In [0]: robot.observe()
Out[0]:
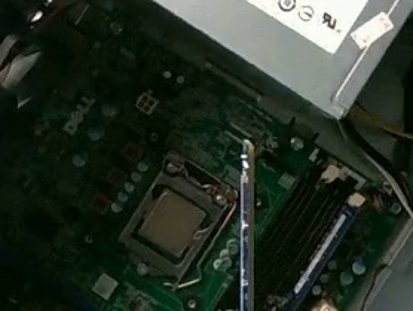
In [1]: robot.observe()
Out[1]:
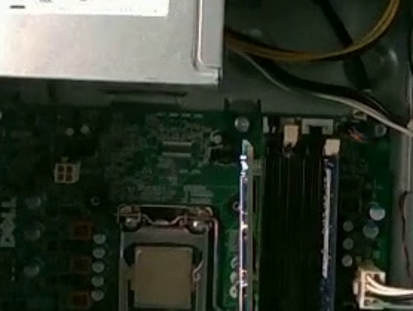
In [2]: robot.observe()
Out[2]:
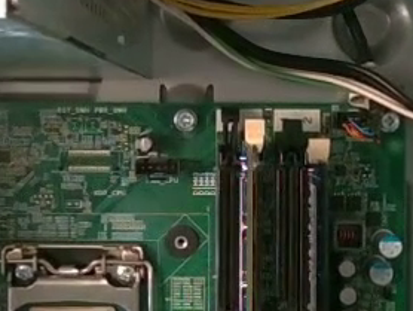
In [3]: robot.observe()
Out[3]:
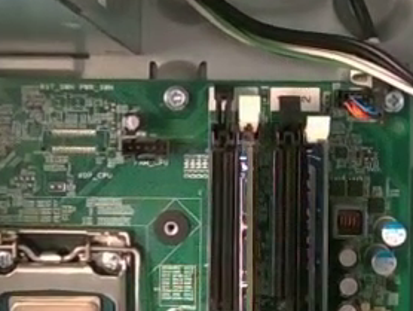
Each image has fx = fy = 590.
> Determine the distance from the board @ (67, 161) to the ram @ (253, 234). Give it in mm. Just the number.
66
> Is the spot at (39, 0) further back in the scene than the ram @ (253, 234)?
Nope
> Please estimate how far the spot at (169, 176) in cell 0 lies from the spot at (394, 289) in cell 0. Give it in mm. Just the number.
163
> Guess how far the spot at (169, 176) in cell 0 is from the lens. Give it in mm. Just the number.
360
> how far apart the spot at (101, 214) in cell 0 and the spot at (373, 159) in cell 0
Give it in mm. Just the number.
170
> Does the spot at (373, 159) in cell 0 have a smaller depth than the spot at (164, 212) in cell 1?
Nope
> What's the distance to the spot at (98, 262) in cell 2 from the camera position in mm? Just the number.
210
